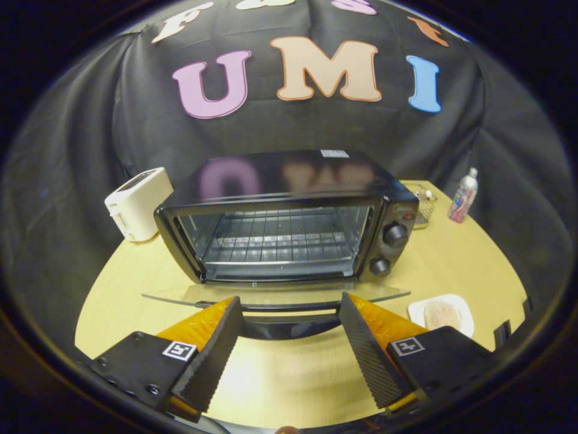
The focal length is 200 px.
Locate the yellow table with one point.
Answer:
(463, 258)

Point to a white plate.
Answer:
[464, 316]

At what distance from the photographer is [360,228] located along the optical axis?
0.27m

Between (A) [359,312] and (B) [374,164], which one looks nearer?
(A) [359,312]

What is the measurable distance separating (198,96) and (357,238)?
0.72 metres

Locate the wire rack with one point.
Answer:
[276, 238]

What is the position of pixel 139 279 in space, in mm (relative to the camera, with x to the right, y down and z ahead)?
(-340, 158, 329)

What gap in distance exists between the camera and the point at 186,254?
9.80 inches

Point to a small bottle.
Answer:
(463,196)

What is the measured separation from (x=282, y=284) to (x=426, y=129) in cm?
80.7

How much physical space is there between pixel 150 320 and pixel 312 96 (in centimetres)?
80.0

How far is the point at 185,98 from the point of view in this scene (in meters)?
0.52

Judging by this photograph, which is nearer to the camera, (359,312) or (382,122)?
(359,312)

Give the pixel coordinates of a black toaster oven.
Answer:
[288, 211]

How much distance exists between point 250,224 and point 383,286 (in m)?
0.30

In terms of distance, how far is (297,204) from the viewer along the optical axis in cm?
21.1

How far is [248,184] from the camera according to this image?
0.24 metres

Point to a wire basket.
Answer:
[424,205]

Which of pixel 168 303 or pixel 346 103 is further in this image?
pixel 346 103

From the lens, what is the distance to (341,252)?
1.045 ft

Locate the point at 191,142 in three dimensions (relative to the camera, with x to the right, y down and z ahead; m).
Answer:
(-0.371, -0.326, 0.635)

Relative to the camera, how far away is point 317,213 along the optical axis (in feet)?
1.40

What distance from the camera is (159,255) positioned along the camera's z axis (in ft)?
1.31
